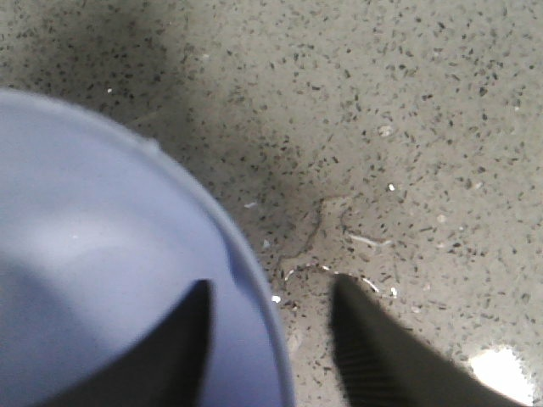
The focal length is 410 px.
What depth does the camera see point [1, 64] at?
About 18 cm.
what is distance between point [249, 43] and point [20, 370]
I get 16 cm.
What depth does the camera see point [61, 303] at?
Its depth is about 17 cm.
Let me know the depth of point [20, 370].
16 cm.
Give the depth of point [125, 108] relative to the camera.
It's 17 cm away.
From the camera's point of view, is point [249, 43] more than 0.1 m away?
yes
